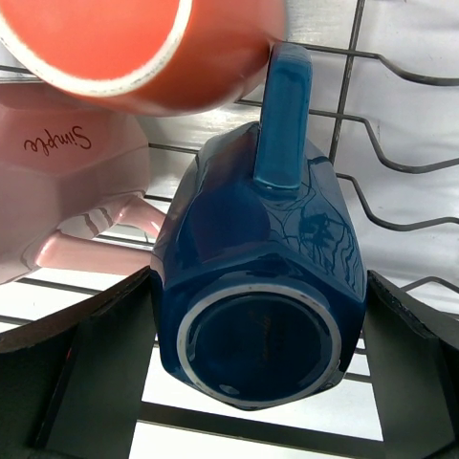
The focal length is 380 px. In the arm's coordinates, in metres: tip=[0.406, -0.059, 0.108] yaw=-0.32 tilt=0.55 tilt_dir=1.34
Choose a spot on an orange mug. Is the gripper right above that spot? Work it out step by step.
Orange mug: at (136, 48)
Where the gripper would land: (262, 276)
Offset right in the picture ≈ -0.028 m
Offset up in the picture ≈ 0.078 m
Picture right, in the arm's axes = (cos(yaw), sin(yaw)) = (cos(-0.32), sin(-0.32)) = (0.949, -0.315)
Picture up, in the arm's axes = (-sin(yaw), cos(yaw)) = (0.315, 0.949)
Move = offset right × picture right + offset up × picture up = -0.028 × (0.949, -0.315) + 0.078 × (0.315, 0.949) = (-0.002, 0.083) m
Goal = tip + move = (0.406, -0.059) + (-0.002, 0.083) = (0.404, 0.024) m
Distance to move = √((-0.002)² + 0.083²) = 0.083 m
Lined up (within 0.02 m)? 0.083 ≥ 0.02, so no
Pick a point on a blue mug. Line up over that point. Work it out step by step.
Blue mug: at (259, 250)
Where the gripper would land: (262, 276)
Offset right in the picture ≈ 0.004 m
Offset up in the picture ≈ 0.028 m
Picture right, in the arm's axes = (cos(yaw), sin(yaw)) = (cos(-0.32), sin(-0.32)) = (0.949, -0.315)
Picture up, in the arm's axes = (-sin(yaw), cos(yaw)) = (0.315, 0.949)
Move = offset right × picture right + offset up × picture up = 0.004 × (0.949, -0.315) + 0.028 × (0.315, 0.949) = (0.013, 0.025) m
Goal = tip + move = (0.406, -0.059) + (0.013, 0.025) = (0.419, -0.034) m
Distance to move = √(0.013² + 0.025²) = 0.028 m
Lined up before moving (within 0.02 m)? 0.028 ≥ 0.02, so no
